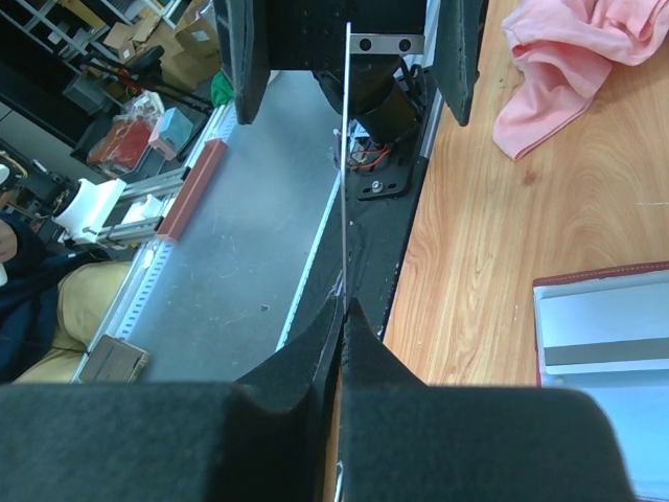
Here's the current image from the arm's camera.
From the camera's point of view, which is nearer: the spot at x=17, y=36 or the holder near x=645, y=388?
Looking at the spot at x=17, y=36 and the holder near x=645, y=388, the camera sits closer to the holder near x=645, y=388.
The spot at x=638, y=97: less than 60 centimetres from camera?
Yes.
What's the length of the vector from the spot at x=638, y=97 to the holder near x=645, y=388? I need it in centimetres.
The vector from the spot at x=638, y=97 to the holder near x=645, y=388 has a length of 25.4 centimetres.
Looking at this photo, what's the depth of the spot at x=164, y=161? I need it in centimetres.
Seen from the camera, the spot at x=164, y=161 lies at a depth of 330.0 centimetres.
